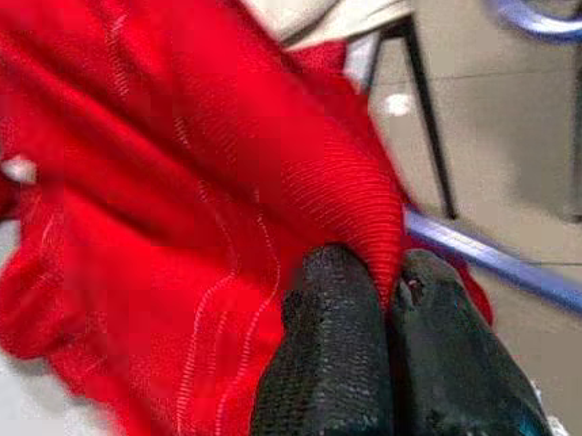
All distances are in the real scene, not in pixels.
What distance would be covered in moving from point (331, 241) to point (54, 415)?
0.893 ft

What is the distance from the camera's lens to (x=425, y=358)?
6.3 cm

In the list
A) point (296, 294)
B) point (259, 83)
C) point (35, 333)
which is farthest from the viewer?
point (35, 333)

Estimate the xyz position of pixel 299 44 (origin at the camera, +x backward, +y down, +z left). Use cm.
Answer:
(-41.7, -13.2, -0.6)

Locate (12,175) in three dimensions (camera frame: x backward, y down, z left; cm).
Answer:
(-39.7, -3.0, 19.5)

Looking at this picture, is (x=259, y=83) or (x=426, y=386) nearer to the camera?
(x=426, y=386)

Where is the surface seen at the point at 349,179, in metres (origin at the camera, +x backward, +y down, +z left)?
(-0.089, -0.006, -0.010)

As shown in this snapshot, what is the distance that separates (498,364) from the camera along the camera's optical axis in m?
0.063

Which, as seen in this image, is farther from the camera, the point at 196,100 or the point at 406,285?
the point at 196,100

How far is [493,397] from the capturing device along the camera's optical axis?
59 millimetres

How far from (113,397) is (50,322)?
7.7 centimetres

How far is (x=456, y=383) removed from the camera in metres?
0.060

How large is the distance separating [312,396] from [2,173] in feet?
1.334

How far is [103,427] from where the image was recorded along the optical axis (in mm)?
284

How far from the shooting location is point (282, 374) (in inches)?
2.55

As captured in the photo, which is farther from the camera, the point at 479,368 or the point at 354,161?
the point at 354,161

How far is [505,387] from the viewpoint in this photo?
6.1 cm

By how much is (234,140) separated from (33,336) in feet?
0.916

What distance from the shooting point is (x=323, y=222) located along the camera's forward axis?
9.1 centimetres

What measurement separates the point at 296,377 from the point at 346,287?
15mm

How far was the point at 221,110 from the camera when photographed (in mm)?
111

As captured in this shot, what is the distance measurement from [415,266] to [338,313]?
0.016 m

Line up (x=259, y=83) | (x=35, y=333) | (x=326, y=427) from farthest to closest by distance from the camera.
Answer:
1. (x=35, y=333)
2. (x=259, y=83)
3. (x=326, y=427)
